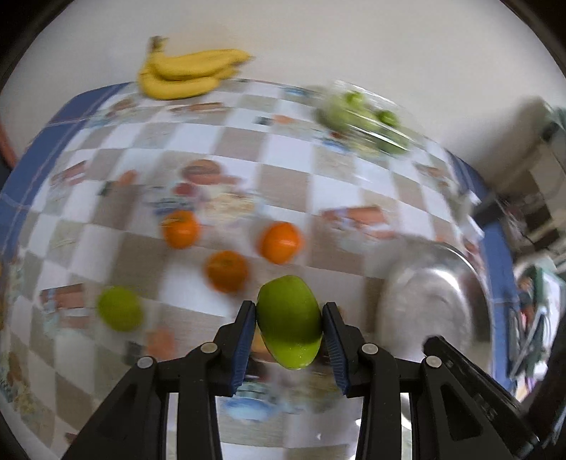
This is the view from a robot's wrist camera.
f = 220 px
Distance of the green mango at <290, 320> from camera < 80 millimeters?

no

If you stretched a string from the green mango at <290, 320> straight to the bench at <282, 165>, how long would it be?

about 208 millimeters

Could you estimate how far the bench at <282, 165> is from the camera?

about 268 millimeters

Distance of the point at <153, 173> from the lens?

about 230 millimeters

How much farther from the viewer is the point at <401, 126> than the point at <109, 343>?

about 216 millimeters

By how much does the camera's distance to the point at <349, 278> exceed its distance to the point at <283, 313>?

about 111 millimeters

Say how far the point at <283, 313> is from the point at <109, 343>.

about 181 millimeters

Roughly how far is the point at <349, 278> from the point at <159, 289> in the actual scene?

about 189 millimeters

